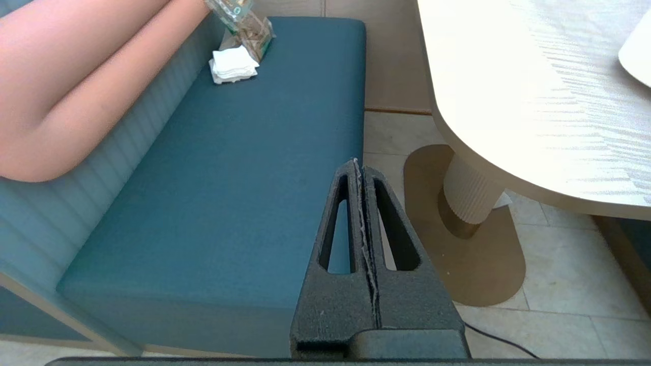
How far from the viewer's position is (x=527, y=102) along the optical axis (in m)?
0.435

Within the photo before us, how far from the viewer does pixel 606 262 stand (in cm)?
112.5

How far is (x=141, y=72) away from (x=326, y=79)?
1.737 ft

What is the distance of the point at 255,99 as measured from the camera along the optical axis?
95.7 cm

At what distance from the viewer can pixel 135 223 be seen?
0.664 m

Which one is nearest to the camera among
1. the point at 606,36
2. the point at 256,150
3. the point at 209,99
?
the point at 606,36

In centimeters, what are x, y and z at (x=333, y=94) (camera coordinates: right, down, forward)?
(1.8, -27.3, 97.4)

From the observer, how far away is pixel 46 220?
56.6 centimetres

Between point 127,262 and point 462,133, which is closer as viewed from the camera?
point 462,133

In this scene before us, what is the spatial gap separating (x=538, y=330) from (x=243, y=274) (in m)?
0.907

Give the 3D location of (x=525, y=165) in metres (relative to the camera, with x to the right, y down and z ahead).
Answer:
(0.212, -0.024, 0.353)

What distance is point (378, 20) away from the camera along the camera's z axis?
142.6 cm

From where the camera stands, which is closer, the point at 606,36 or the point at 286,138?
the point at 606,36

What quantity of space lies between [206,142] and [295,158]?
0.237 meters

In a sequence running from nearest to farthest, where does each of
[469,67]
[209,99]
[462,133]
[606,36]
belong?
[462,133]
[469,67]
[606,36]
[209,99]

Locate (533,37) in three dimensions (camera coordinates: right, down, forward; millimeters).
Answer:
(361, -262, 573)

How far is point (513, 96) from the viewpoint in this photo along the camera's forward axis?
444mm

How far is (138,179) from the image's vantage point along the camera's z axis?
74.6cm

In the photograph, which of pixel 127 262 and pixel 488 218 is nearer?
pixel 127 262

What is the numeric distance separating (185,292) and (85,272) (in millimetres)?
206

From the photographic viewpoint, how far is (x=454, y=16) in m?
0.627

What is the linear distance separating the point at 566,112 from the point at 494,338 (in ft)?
2.558

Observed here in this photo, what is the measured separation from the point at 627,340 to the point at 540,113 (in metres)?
0.975
